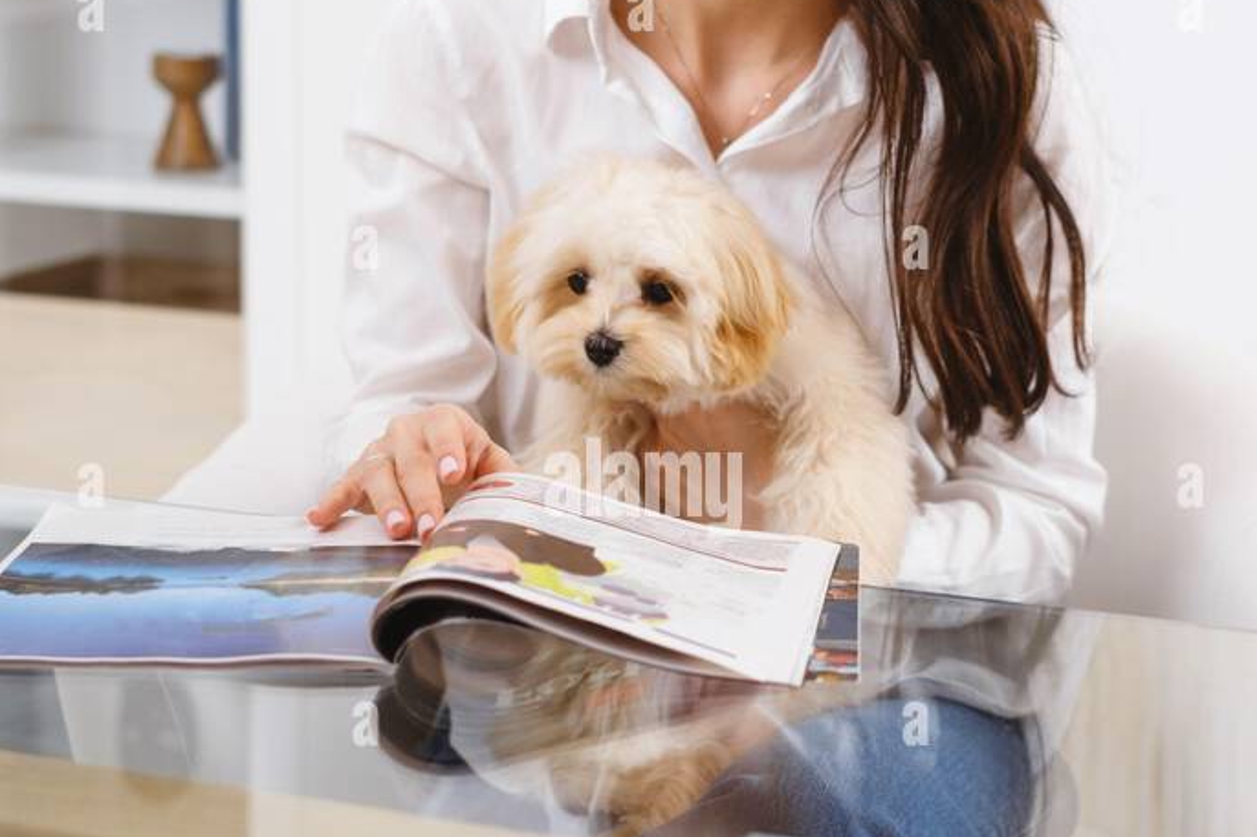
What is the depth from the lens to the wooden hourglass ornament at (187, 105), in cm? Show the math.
Edges: (185, 53), (185, 174)
Real size across the line of sight: about 14.0 cm
Apparent size = 174 - 53 = 121 px
Focal length: about 2420 px
Depth = focal length * real size / apparent size = 2420 * 14.0 / 121 = 280.0 cm
